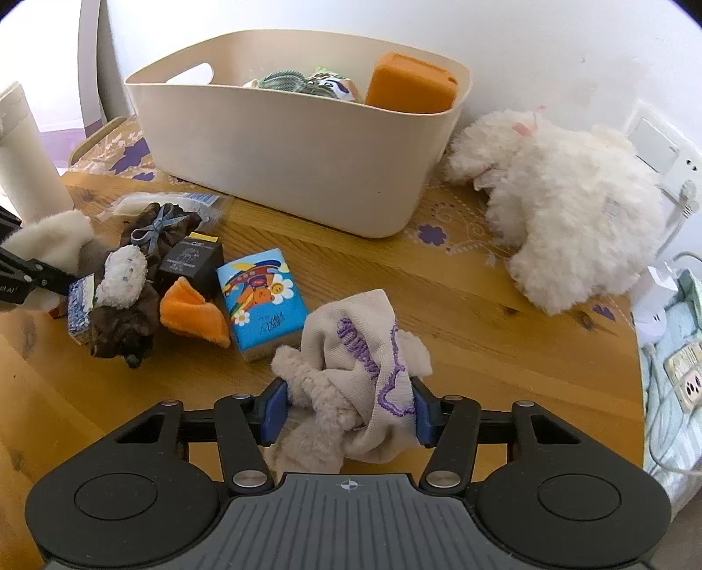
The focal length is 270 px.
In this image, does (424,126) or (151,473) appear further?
(424,126)

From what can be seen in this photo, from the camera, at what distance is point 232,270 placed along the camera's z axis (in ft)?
0.526

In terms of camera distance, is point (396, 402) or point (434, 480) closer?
point (434, 480)

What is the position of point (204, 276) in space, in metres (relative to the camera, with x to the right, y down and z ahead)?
(-0.094, -0.013, 0.157)

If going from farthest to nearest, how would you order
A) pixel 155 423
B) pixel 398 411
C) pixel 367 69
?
pixel 367 69 > pixel 398 411 > pixel 155 423

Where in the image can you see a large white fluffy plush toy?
[566,219]

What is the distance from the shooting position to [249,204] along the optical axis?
0.703 feet

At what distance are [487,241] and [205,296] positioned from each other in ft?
0.795

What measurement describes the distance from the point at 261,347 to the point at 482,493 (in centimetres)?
13.3

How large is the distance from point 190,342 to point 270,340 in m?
0.065

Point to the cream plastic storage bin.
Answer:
[299,158]

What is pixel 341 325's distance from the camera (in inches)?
4.91

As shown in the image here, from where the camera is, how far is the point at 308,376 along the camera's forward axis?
117 millimetres

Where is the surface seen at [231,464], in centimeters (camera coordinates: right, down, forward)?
(-3.1, 4.4, 5.6)

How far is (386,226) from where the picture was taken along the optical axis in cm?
19.4

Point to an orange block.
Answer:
(410, 85)

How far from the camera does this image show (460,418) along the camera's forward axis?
0.078 metres

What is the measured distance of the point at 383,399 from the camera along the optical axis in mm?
104

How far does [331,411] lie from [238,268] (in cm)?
10.6

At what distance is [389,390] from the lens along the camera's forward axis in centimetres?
10.7
